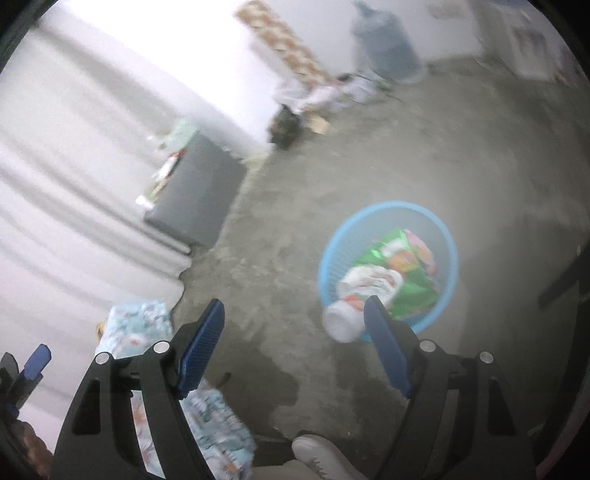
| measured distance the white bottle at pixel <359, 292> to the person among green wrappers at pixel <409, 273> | 12.6 cm. |
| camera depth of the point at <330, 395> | 50.8 cm. |
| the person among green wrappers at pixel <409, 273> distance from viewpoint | 38.5 cm. |
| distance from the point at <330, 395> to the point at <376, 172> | 71.8 cm. |
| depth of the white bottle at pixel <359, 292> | 33.8 cm. |
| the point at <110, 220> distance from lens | 92.6 cm. |
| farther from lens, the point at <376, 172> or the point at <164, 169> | The point at <164, 169>. |
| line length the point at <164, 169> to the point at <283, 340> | 107.9 cm. |
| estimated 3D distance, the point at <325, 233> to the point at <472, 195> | 49.3 cm. |
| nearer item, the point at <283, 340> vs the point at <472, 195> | The point at <472, 195>. |
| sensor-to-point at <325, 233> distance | 76.5 cm. |
